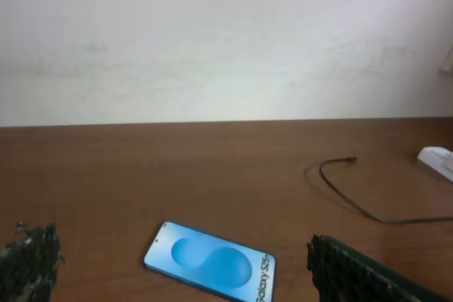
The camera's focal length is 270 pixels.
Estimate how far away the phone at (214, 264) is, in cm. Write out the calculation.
True span ~ 15.8 cm
Edges: (151, 244), (273, 284)
Apparent span = sqrt((273 - 151)**2 + (284 - 244)**2) = 128 px
Distance = focal length * true span / apparent span = 270 * 15.8 / 128 = 33.3 cm
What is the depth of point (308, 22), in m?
0.587
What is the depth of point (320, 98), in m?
0.703
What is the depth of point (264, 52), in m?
0.607
